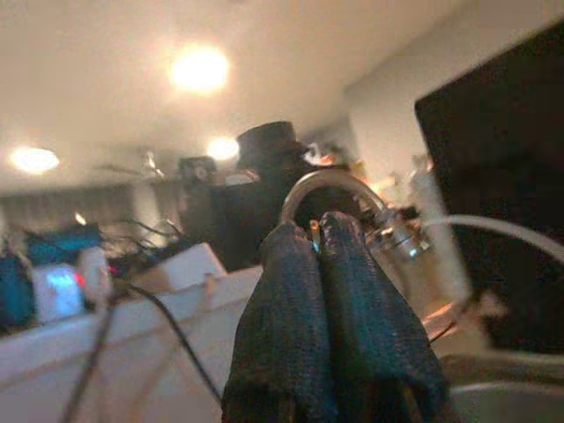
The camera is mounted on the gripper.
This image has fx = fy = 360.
I'd like the distance from the camera to pixel [256, 137]. [metres] Just the number.
0.72

If I'm looking through this camera, how far away is pixel [214, 192] (metres)? Just the number.
0.61

Which has the lower depth value, pixel [334, 357] or pixel [75, 257]?
pixel [334, 357]

distance from pixel [325, 241] to pixel [292, 138] (metres)? Just the number.
0.69

Quick one: depth of pixel [325, 241] (metres)? Just the number.
0.09

